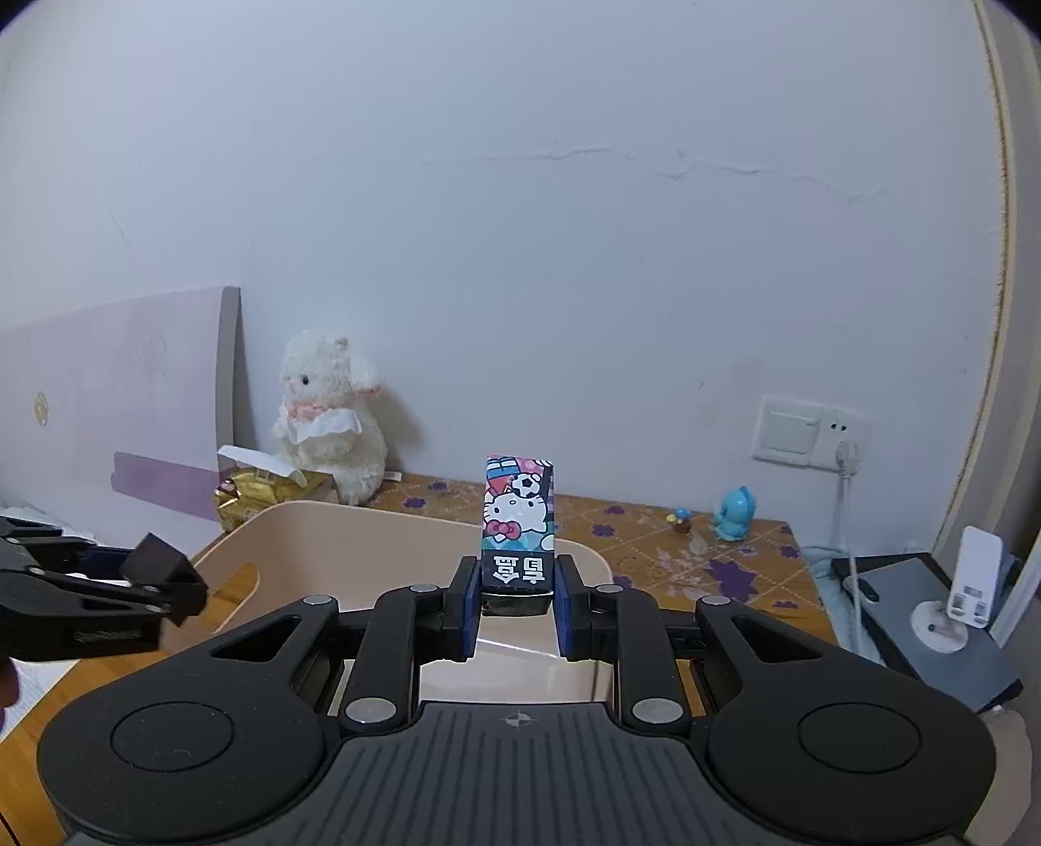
Q1. The shiny cartoon-print box @ column 518, row 489 — how wide is it in reality? No need to be exact. Tell me briefly.
A1. 2 cm, roughly.

Q2. Please report the distance between the lens and the beige plastic bin @ column 349, row 553. No need to be exact. Tell me briefly.
A2. 41 cm from the camera.

Q3. what depth is the shiny cartoon-print box @ column 518, row 489 at
No need to be exact. Tell me briefly.
A3. It's about 15 cm away.

